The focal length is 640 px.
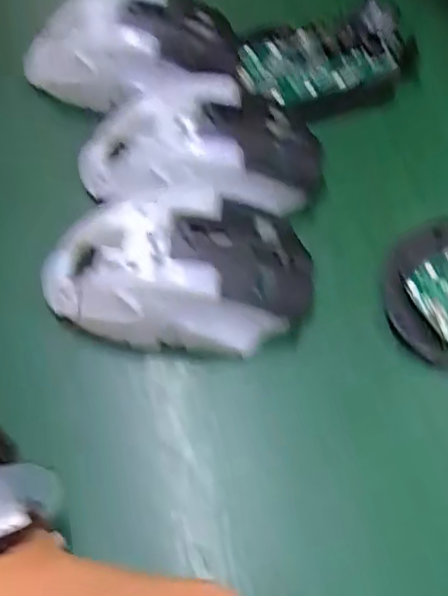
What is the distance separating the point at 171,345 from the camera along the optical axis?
0.268 metres

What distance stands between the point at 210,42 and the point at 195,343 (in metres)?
0.158

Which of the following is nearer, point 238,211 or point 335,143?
point 238,211

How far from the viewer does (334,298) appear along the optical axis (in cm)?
28.2

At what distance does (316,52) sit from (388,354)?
0.620 feet

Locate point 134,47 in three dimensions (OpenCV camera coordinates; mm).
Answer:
(-43, -119, 315)

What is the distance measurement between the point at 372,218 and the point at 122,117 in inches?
5.45

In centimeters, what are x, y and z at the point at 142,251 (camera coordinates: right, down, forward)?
(-3.3, -1.9, 26.0)

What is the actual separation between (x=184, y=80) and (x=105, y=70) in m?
0.047

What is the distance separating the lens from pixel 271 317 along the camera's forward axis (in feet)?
0.873

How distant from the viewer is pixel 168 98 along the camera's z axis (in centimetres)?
29.7

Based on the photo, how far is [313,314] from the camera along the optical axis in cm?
27.4

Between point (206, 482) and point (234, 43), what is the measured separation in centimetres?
22.7

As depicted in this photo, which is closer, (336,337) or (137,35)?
(336,337)

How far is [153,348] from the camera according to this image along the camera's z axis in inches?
10.67

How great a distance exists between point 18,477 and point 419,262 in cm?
19.2

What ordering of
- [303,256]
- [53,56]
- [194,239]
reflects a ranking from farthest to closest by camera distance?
[53,56]
[303,256]
[194,239]

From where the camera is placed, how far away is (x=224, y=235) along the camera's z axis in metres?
0.264

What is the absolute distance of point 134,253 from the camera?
0.857 ft

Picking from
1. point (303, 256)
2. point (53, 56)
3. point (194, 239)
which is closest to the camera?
point (194, 239)

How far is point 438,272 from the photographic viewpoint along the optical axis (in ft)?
0.940

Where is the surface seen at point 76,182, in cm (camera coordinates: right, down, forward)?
(-9.7, -7.6, 42.6)

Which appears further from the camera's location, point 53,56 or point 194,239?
point 53,56
